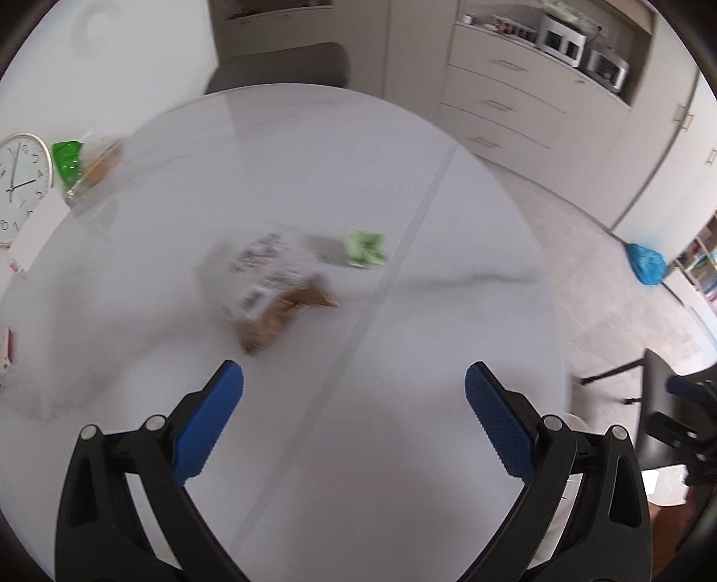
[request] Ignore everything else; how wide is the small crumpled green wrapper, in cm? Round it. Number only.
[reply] 4
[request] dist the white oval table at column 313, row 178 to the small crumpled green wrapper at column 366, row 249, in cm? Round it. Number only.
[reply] 13
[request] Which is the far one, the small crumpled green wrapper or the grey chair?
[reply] grey chair
